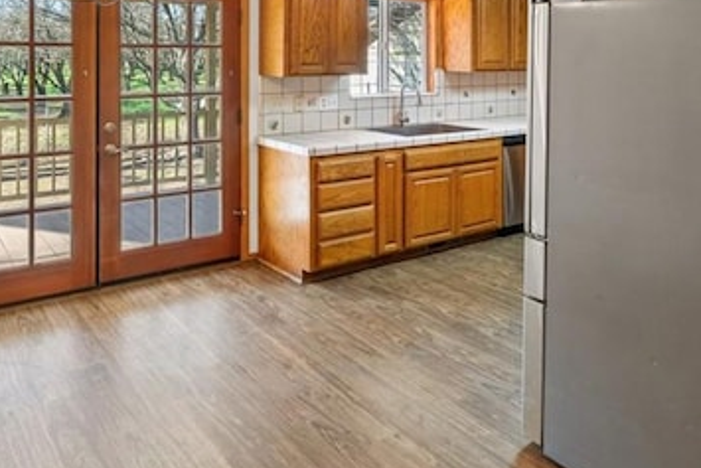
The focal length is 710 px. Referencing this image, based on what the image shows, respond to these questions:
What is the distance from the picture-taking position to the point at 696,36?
1.97 metres

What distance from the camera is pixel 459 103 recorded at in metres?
6.13

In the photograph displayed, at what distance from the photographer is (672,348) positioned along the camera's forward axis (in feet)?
7.07

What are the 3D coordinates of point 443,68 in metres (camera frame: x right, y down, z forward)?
(0.77, -1.40, 5.94)

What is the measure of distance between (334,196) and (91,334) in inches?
65.7

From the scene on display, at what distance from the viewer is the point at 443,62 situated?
5.93 metres

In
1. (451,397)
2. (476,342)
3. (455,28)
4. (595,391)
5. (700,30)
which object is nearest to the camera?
(700,30)

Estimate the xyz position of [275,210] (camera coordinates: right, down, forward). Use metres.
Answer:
(-0.50, -0.16, 4.72)

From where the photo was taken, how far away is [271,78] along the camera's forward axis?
4.75 metres

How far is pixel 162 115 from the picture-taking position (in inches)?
170

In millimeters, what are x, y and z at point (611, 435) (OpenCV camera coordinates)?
(811, 623, 2357)

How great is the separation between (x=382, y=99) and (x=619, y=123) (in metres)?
3.44

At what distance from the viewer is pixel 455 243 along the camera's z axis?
536 cm

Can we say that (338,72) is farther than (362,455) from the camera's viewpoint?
Yes

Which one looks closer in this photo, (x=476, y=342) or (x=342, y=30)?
(x=476, y=342)

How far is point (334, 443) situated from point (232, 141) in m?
2.54

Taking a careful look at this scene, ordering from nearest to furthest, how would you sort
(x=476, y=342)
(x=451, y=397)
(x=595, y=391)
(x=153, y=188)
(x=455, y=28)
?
(x=595, y=391) → (x=451, y=397) → (x=476, y=342) → (x=153, y=188) → (x=455, y=28)

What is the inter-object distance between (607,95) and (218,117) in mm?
2908

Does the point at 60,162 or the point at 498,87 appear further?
the point at 498,87

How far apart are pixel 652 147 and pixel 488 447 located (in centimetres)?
121

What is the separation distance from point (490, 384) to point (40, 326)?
2268 mm

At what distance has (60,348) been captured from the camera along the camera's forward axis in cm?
340

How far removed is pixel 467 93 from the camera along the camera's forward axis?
244 inches
